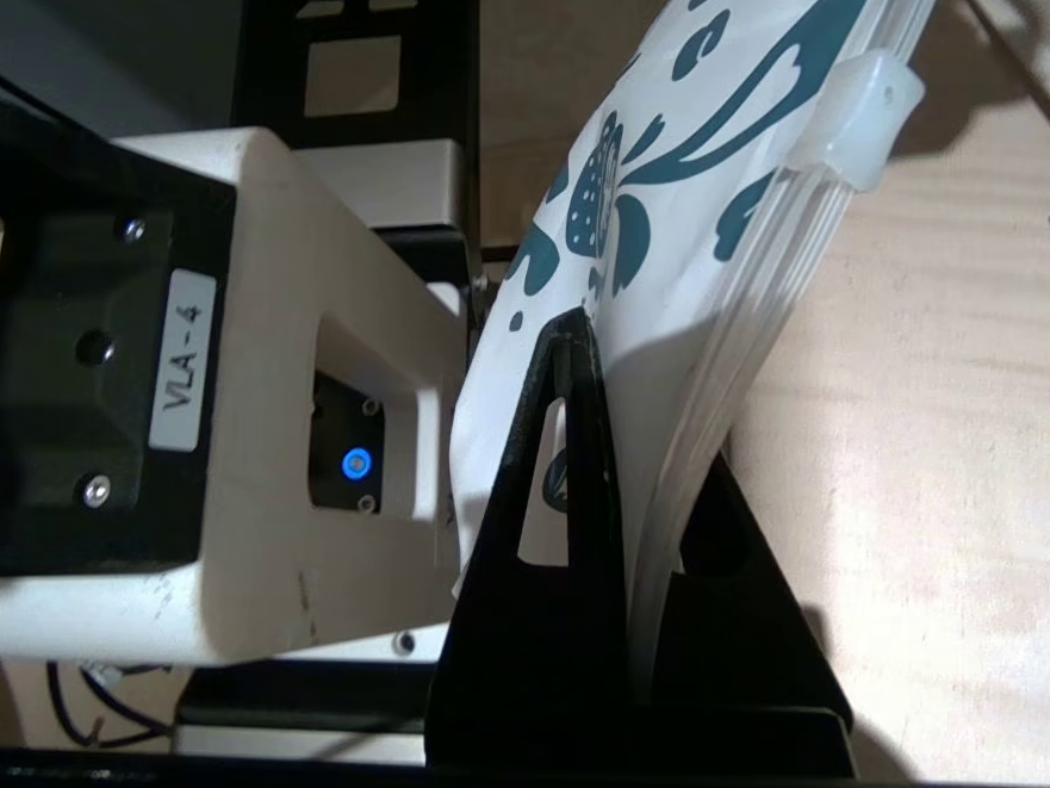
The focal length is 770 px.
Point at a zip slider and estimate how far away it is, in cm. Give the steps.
Pixel: (869, 122)
Endpoints: (828, 177), (892, 58)
Apparent size = sqrt((892 - 828)**2 + (177 - 58)**2) = 135 px
Real size ~ 1.2 cm
Distance = focal length * real size / apparent size = 770 * 1.2 / 135 = 6.8 cm
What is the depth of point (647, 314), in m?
0.091
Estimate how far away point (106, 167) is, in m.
0.165
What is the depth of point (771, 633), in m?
0.071
